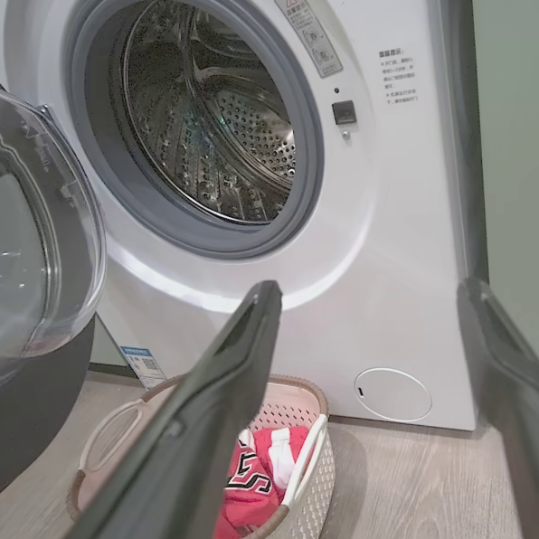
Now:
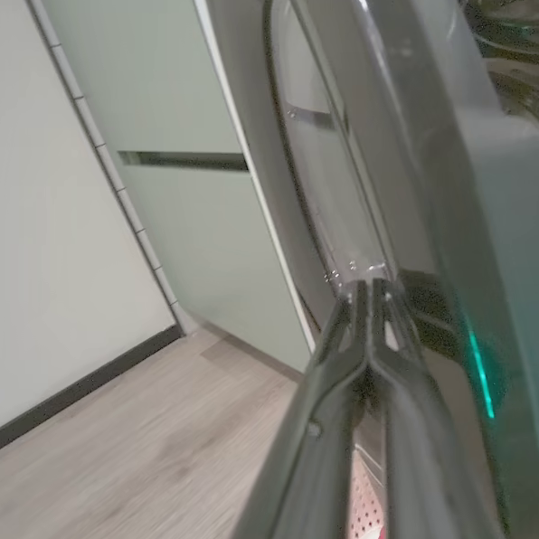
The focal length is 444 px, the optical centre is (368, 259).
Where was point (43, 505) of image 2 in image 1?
out of view
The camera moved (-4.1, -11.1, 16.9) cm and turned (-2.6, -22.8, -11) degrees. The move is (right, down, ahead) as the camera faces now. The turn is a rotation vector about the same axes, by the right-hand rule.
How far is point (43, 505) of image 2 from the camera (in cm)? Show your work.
Same point in image 1: out of view, so can't triangulate
Depth ≈ 77.1 cm
